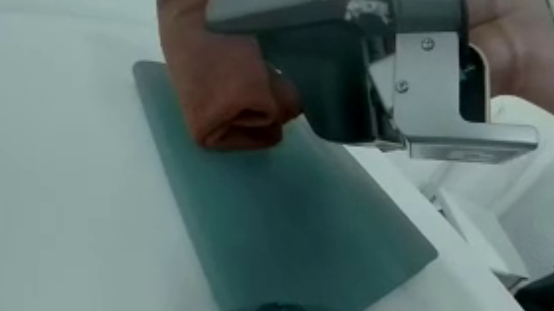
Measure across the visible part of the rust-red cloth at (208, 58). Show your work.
Physical size ≈ 5.3 cm
Edges: (171, 80), (249, 36)
Size in pixels = √((249 − 171)² + (80 − 36)²) = 90 px
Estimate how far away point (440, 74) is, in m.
0.112
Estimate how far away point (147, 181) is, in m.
0.147
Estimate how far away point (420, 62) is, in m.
0.115
